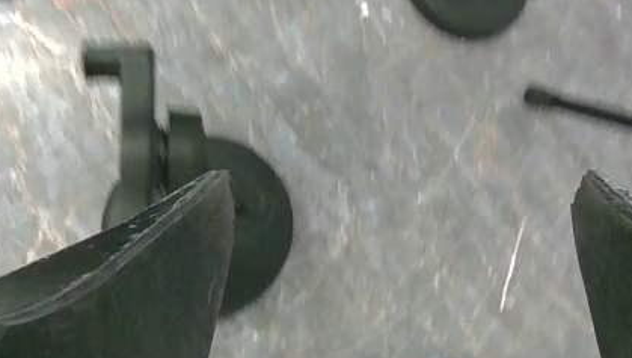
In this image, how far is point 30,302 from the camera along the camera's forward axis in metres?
0.083

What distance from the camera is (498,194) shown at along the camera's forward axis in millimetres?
488

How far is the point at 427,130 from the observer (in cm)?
47.6

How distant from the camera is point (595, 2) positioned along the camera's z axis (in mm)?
538

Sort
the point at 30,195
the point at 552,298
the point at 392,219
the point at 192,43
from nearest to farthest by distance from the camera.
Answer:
the point at 30,195 → the point at 192,43 → the point at 392,219 → the point at 552,298

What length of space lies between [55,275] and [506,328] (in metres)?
0.433

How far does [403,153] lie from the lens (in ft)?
1.539

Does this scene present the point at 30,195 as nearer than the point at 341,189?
Yes

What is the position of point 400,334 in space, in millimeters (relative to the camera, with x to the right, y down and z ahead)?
(59, 105, 454)

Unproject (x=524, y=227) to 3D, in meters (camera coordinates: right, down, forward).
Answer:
(0.161, 0.038, 0.492)

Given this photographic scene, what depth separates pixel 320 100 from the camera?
0.455 metres

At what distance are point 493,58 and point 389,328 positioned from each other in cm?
22.1

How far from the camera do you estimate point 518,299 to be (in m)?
0.483

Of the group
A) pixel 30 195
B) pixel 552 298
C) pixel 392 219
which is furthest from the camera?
pixel 552 298

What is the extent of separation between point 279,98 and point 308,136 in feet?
0.105

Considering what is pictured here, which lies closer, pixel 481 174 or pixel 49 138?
pixel 49 138

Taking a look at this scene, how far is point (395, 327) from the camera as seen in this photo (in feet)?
1.489

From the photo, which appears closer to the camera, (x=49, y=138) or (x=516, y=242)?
(x=49, y=138)

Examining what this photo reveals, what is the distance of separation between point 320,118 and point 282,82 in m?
0.036

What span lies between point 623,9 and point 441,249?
28.6 cm

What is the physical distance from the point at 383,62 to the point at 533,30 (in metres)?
0.142

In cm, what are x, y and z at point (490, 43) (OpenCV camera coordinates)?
(14.0, -10.8, 50.0)

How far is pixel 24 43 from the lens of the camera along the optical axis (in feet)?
1.331
